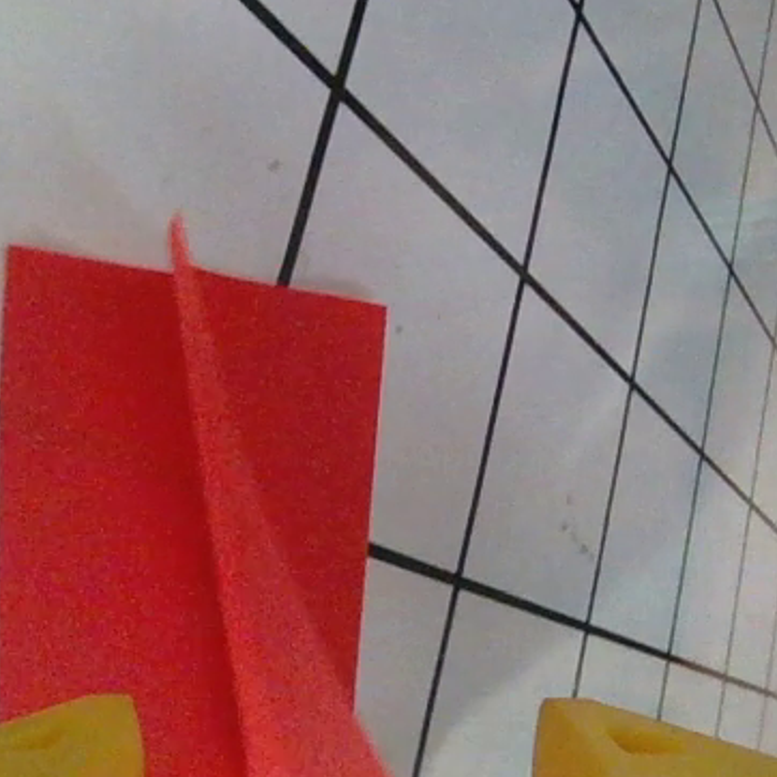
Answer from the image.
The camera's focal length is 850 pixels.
What is the current distance between the fingertips and the part-folded red sheet at column 189, row 411 (millimetres)? Answer in JSON.
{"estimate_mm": 90}
